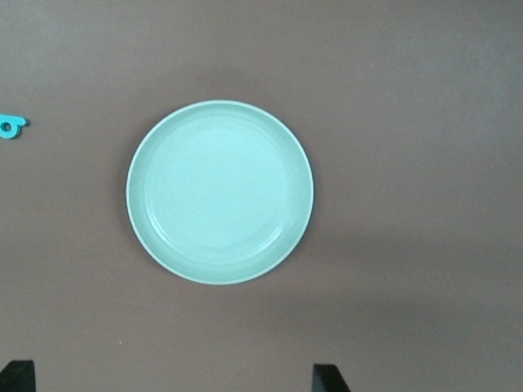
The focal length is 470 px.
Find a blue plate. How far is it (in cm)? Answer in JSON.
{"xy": [221, 185], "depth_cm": 51.9}
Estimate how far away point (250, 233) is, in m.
0.529
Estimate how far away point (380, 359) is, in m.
0.565
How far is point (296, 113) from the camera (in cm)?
51.1
